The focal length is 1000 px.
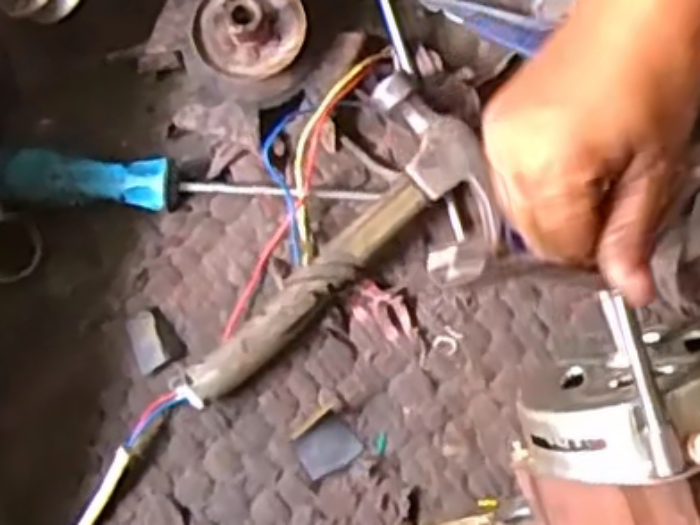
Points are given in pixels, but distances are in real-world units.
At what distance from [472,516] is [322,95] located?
0.769ft

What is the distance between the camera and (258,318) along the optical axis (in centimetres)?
51.8

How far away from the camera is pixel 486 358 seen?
538mm

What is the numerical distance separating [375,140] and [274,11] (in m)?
0.090

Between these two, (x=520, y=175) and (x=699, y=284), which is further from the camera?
(x=699, y=284)

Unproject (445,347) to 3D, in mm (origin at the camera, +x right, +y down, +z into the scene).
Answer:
(51, 45, 539)

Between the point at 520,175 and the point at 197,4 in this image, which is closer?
the point at 520,175

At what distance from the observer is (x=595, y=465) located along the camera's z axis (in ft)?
1.376

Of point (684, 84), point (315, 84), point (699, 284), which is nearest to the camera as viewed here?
point (684, 84)

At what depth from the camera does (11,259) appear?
0.562 m

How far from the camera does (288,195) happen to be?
549 mm

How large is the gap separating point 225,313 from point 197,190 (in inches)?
2.75

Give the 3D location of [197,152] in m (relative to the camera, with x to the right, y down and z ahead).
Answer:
(-0.087, -0.063, 0.570)

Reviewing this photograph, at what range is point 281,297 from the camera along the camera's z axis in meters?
0.519

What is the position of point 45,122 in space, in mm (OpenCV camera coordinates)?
(-180, -83, 586)

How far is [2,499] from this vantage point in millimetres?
552

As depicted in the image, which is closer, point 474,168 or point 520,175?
point 520,175

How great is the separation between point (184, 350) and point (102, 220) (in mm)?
92

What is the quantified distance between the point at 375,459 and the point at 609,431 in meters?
0.150

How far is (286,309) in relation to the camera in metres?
0.517

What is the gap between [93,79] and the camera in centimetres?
59.9

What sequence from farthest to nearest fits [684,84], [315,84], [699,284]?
[315,84] → [699,284] → [684,84]
